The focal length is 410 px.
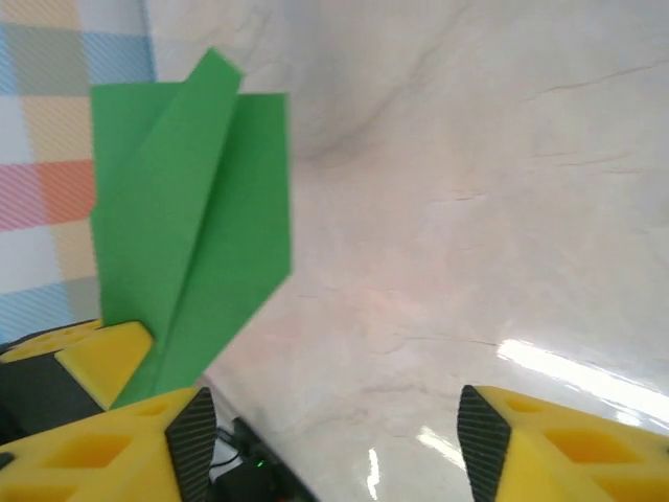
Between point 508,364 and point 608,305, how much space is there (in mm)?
62

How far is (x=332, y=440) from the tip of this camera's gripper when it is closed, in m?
0.324

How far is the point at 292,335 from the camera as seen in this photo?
0.405m

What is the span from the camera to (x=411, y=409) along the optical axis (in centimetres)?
28.6

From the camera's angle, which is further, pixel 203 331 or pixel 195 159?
pixel 203 331

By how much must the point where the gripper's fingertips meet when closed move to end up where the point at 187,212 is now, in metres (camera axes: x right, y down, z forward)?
(-0.070, -0.054, 0.105)

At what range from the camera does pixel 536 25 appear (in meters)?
0.173

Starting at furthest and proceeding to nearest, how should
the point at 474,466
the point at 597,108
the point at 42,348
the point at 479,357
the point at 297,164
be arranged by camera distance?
the point at 297,164, the point at 479,357, the point at 42,348, the point at 597,108, the point at 474,466

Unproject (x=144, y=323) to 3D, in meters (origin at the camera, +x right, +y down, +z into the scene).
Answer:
(-0.095, 0.037, 0.211)

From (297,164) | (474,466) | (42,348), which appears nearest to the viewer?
(474,466)

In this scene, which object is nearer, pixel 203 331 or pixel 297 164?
pixel 203 331

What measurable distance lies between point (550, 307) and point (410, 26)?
0.164 meters

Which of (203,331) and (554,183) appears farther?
(203,331)

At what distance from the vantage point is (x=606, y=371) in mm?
179

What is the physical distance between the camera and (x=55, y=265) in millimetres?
593

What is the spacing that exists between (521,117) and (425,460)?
0.230 metres

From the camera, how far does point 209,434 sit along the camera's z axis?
0.092m

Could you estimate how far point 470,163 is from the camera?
21.1 cm

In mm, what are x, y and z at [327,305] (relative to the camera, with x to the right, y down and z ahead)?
(-2, 45, 344)

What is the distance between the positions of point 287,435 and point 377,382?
205 millimetres

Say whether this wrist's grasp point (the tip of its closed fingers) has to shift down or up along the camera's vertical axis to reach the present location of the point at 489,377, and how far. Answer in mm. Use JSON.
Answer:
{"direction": "down", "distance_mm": 35}

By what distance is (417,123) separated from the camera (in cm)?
23.2

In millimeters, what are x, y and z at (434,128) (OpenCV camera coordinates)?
(57, -68, 225)

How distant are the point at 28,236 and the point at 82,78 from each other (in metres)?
0.233

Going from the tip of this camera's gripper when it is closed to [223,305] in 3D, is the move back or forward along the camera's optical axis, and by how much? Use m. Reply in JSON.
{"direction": "forward", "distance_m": 0.122}

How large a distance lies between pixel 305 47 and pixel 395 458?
1.032ft

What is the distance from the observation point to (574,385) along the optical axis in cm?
19.1
